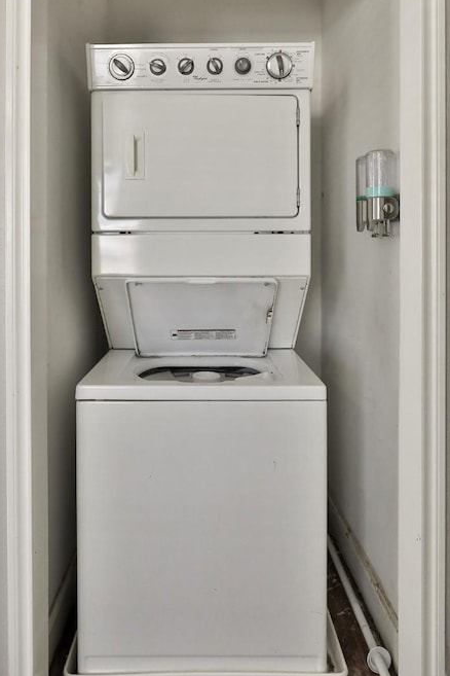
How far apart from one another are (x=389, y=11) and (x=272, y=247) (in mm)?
762

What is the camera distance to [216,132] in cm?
175

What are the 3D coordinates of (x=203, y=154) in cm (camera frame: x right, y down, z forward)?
(-7, -59, 175)

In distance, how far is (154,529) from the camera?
1512mm

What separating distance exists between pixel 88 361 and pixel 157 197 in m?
0.71

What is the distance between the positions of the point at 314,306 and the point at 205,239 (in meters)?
0.87

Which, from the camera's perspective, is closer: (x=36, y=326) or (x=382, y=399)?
(x=36, y=326)

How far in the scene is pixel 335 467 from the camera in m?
2.38

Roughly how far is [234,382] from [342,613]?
0.91 meters

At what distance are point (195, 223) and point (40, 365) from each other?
701 mm

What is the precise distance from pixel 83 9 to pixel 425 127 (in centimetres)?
136

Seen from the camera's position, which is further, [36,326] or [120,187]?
[120,187]

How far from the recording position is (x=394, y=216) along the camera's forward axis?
4.92 feet

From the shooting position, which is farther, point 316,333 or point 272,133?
point 316,333

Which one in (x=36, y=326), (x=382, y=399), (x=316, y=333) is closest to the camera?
(x=36, y=326)

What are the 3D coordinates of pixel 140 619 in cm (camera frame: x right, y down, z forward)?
(-23, 74, 154)

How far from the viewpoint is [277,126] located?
174 centimetres

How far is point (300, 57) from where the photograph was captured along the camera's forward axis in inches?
67.8

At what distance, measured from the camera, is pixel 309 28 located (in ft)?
7.70

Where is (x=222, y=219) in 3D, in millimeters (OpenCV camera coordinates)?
(-9, -384, 1783)

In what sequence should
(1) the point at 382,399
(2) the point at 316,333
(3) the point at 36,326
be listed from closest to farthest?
1. (3) the point at 36,326
2. (1) the point at 382,399
3. (2) the point at 316,333

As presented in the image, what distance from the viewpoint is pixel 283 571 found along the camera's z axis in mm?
1527

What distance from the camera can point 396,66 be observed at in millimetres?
1511
